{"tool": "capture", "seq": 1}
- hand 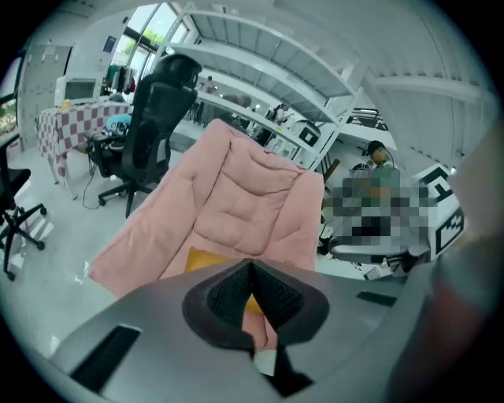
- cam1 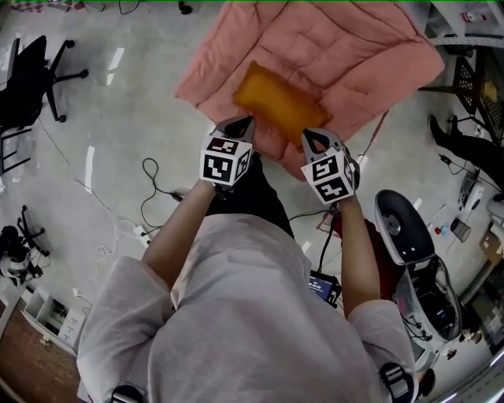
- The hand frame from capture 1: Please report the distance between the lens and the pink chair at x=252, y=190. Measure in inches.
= 22.4
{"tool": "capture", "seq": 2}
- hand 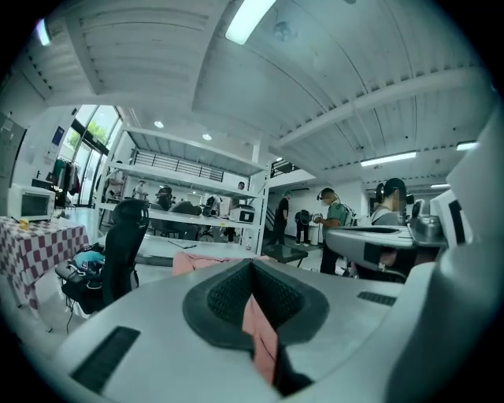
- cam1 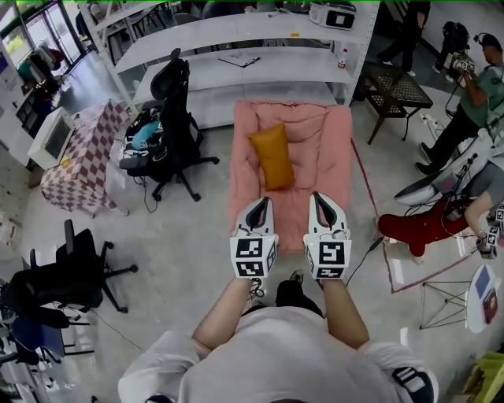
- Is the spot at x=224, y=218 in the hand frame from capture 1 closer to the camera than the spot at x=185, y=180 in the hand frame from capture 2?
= Yes.
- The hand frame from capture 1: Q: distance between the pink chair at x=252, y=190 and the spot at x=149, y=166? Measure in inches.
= 26.9
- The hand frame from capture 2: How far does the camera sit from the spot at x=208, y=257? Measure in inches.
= 27.7
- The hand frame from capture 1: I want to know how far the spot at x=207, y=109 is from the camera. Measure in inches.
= 55.9
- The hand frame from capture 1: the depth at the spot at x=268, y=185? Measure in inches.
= 21.9
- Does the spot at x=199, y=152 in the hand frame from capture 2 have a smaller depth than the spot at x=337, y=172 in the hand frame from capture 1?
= Yes.
